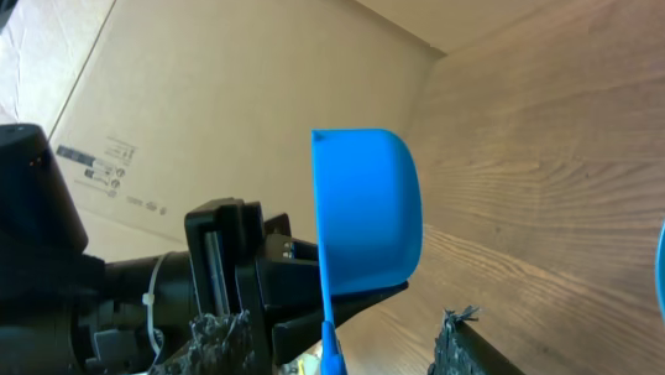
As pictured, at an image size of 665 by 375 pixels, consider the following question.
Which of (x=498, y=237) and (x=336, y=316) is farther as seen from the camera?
(x=498, y=237)

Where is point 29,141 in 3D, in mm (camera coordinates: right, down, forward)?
(-122, -18, 165)

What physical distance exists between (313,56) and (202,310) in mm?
732

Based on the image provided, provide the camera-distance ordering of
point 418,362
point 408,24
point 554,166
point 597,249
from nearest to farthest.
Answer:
1. point 597,249
2. point 554,166
3. point 418,362
4. point 408,24

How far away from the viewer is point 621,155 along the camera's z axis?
374mm

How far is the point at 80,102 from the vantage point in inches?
30.70

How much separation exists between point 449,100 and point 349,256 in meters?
0.666

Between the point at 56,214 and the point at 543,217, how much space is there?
445 mm

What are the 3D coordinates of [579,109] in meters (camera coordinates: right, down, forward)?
(0.282, -0.089, 0.446)

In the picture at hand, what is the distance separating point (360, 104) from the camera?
0.863 m

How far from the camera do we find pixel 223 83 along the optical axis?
807mm

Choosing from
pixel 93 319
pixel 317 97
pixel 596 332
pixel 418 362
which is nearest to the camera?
pixel 93 319

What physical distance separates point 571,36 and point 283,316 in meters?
0.521

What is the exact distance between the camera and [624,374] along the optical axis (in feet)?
0.996

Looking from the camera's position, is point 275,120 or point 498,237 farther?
point 275,120

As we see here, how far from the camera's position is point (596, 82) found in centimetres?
43.6

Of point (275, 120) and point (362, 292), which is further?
point (275, 120)

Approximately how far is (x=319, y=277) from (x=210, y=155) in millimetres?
685

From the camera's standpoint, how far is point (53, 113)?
0.777 m

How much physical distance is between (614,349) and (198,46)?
796mm

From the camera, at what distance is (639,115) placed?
1.215 ft

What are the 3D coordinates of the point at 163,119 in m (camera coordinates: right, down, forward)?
(-0.330, -0.133, 0.798)

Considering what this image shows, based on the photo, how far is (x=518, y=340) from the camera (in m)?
0.413
